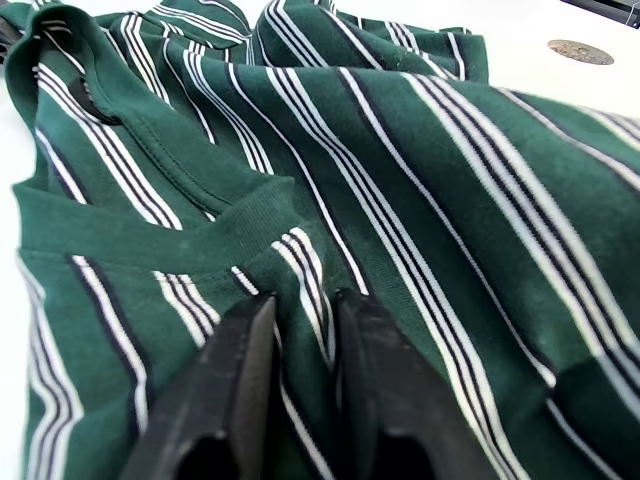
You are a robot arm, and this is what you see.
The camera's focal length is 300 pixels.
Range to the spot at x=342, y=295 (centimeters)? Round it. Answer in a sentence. The estimated depth of the spot at x=342, y=295 from the camera is 9 cm.
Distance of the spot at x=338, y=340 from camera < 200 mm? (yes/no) Yes.
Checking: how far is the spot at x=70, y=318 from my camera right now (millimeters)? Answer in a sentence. In this image, the depth of the spot at x=70, y=318 is roughly 92 mm.
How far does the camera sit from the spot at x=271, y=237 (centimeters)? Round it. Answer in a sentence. From the viewpoint of this photo, the spot at x=271, y=237 is 11 cm away.
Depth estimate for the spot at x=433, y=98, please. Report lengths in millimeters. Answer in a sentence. The spot at x=433, y=98 sits 86 mm from the camera.
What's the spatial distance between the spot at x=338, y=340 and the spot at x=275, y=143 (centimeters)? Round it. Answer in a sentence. The segment joining the spot at x=338, y=340 and the spot at x=275, y=143 has a length of 9 cm.
